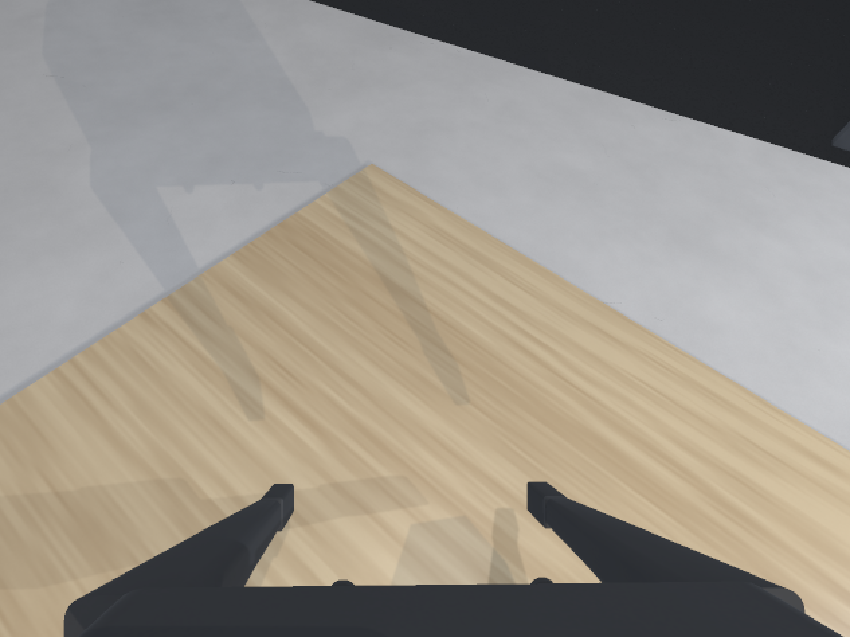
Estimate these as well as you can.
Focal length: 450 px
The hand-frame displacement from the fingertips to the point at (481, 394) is 1.5 inches right, 1.4 inches up and 2.0 inches forward.
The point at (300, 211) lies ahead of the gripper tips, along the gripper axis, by 4.5 inches.
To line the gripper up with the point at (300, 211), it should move 2.5 inches left and 5.7 inches up.
